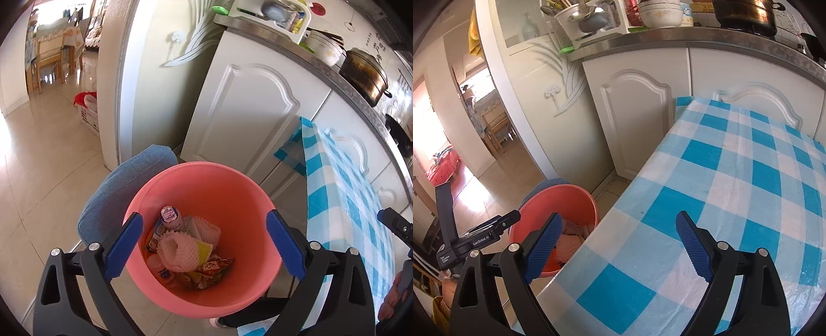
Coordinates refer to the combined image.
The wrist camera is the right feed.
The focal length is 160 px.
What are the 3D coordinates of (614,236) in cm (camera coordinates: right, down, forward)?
(-0.7, 7.1, 16.1)

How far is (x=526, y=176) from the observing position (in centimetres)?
136.4

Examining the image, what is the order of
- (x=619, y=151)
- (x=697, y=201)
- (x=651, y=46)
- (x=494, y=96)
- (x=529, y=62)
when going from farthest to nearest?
(x=494, y=96), (x=619, y=151), (x=529, y=62), (x=651, y=46), (x=697, y=201)

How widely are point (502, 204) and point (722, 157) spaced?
5.295 feet

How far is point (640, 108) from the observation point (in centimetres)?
51.9

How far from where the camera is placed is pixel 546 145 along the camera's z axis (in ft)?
1.982

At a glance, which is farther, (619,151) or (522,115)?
(619,151)

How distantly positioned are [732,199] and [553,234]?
19.2 cm

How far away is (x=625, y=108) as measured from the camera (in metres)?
0.559

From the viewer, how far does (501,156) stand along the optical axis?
1.915 meters

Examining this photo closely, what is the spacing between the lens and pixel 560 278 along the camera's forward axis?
13.4cm

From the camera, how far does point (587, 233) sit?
417 mm

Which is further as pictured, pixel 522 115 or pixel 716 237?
pixel 522 115

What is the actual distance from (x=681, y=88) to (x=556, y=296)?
511mm

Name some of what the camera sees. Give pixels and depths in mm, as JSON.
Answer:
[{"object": "checked table", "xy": [735, 180], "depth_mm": 172}]

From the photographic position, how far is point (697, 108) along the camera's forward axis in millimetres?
327

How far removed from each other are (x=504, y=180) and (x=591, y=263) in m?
1.819

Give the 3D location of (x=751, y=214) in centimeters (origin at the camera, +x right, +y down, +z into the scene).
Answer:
(15.4, 5.1, 13.5)
